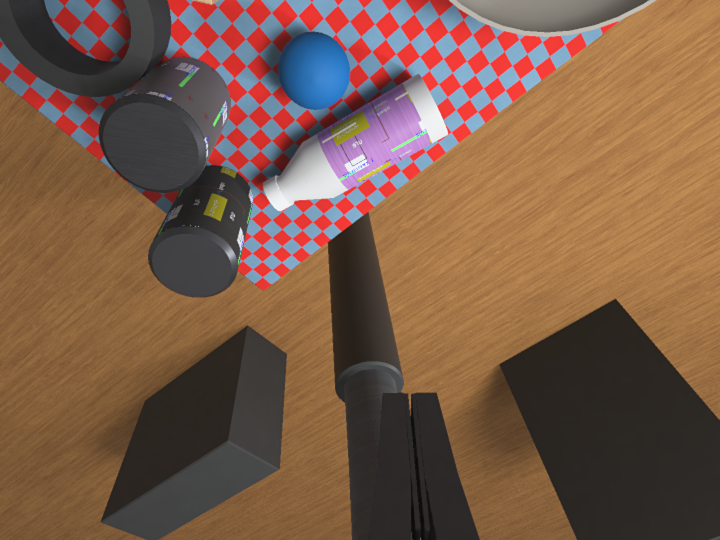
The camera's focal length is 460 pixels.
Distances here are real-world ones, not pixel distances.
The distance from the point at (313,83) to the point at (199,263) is 16.0 centimeters.
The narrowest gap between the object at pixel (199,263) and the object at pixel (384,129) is 2.0 centimeters.
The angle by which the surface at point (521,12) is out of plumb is 36 degrees.
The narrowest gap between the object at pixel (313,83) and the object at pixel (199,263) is 9.2 centimeters.
